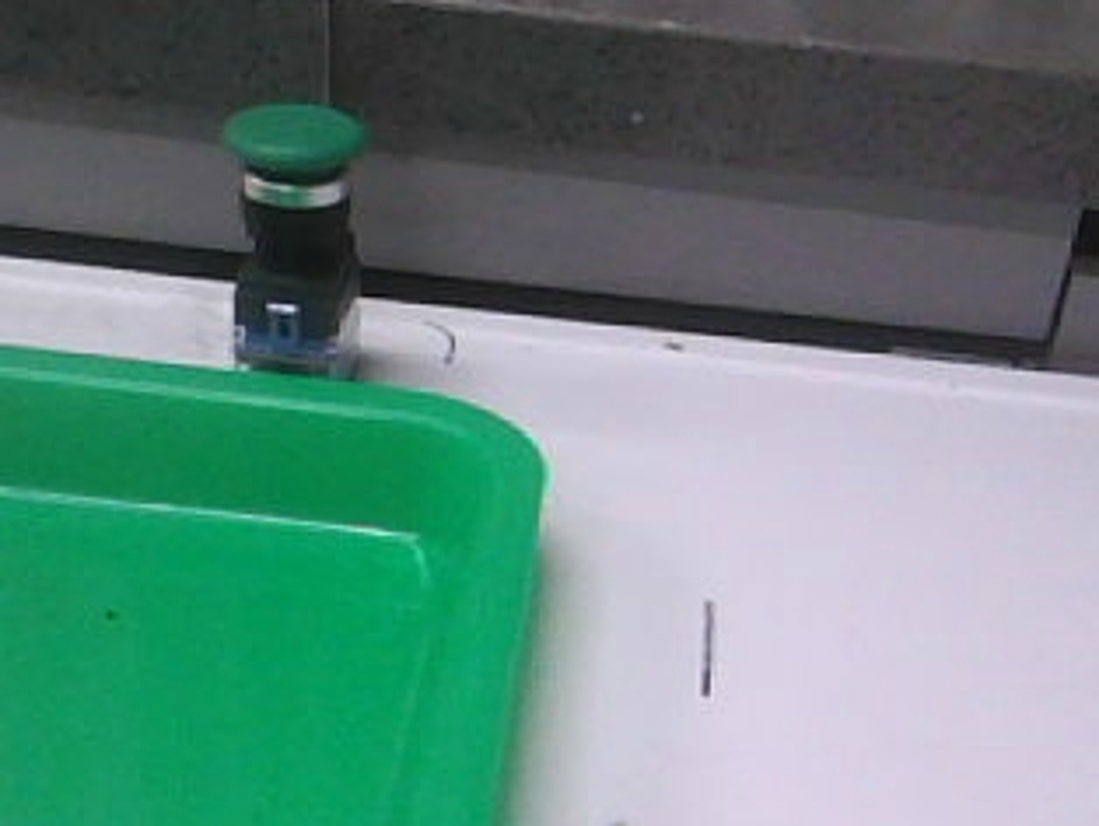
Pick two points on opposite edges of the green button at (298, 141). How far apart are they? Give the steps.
Real size ≈ 3.6 cm
Edges: (225, 141), (365, 141)
Size in pixels = 365 - 225 = 140 px
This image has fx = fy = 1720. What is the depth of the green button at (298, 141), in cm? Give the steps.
Distance = focal length · real size / size in pixels = 1720 · 3.6 / 140 = 44.2 cm
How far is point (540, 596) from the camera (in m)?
0.41
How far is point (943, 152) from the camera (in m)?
0.50
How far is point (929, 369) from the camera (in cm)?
53.1
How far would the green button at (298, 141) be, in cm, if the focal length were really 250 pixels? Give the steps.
Distance = focal length · real size / size in pixels = 250 · 3.6 / 140 = 6.4 cm
